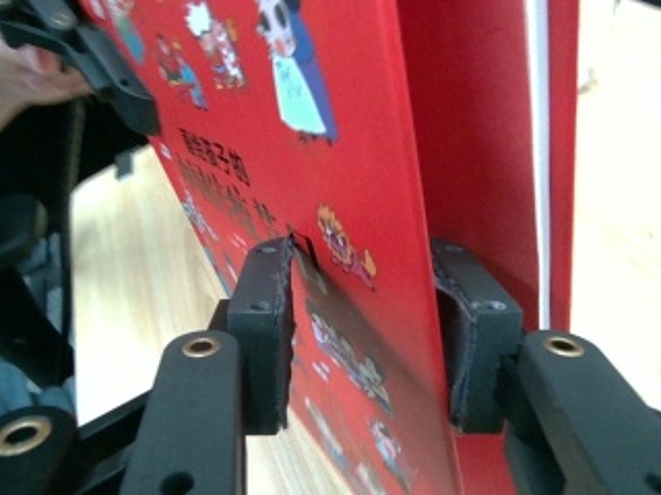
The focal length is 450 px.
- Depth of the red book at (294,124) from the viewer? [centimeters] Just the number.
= 8.4
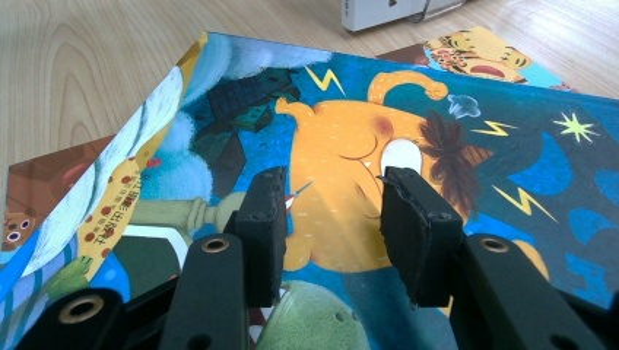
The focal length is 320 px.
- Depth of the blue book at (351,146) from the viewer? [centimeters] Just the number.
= 13.1
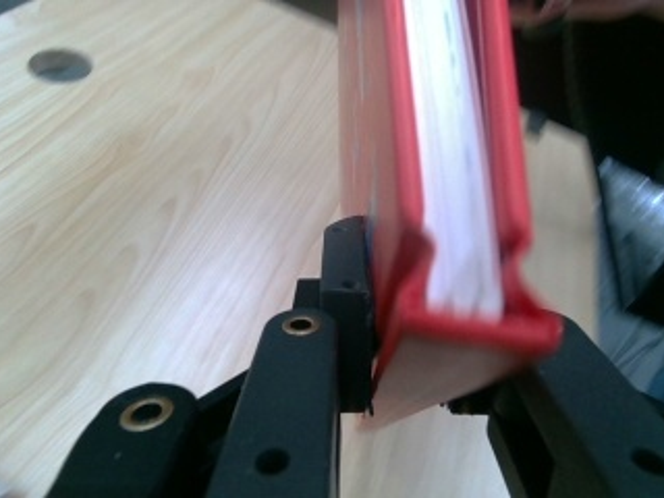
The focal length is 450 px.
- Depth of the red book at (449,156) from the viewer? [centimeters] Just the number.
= 5.9
